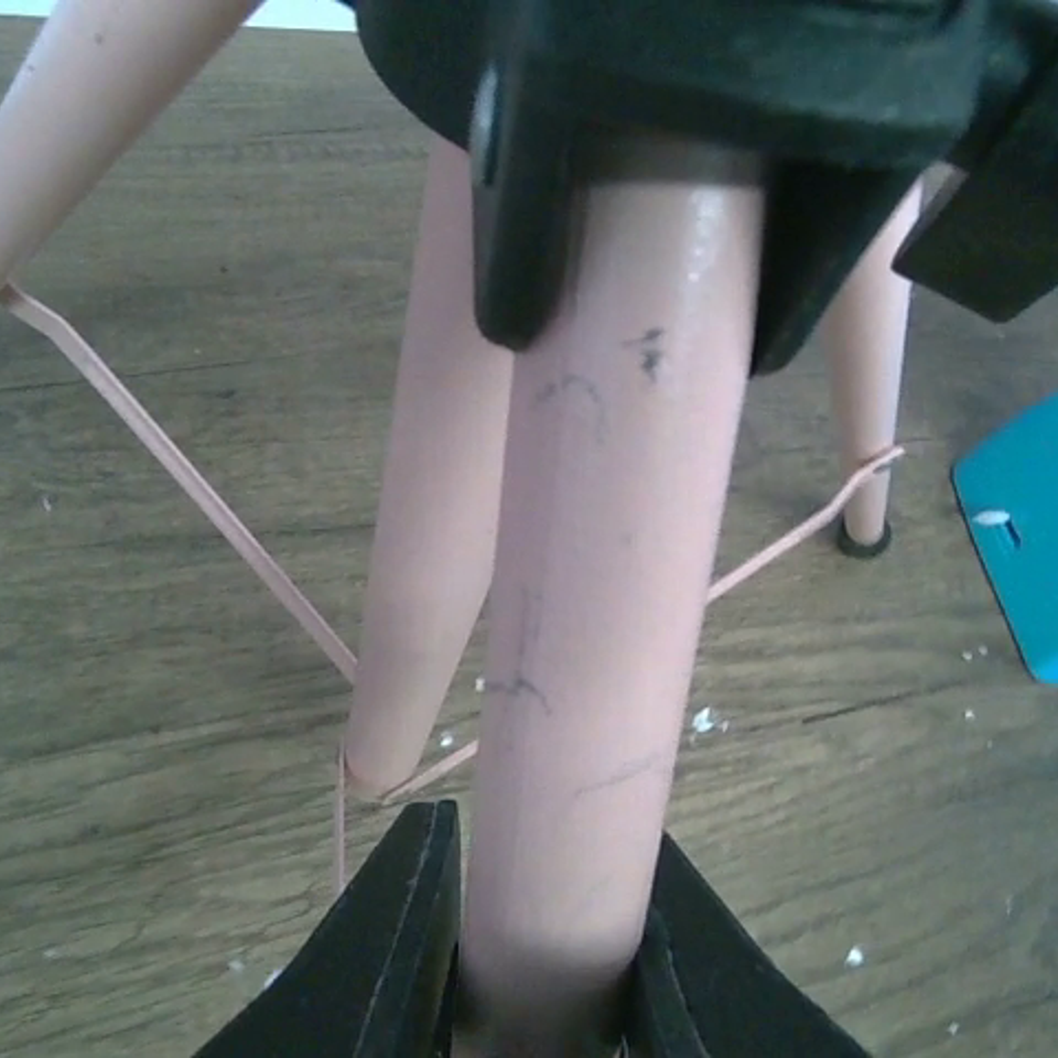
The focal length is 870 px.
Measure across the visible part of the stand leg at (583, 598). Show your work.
True size: about 1.5 cm
Edge pixels: (492, 585), (702, 615)
Size in pixels = sqrt((702 - 492)^2 + (615 - 585)^2) = 212 px
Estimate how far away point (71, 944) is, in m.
0.229
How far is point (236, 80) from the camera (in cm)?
41.6
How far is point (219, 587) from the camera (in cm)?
28.7
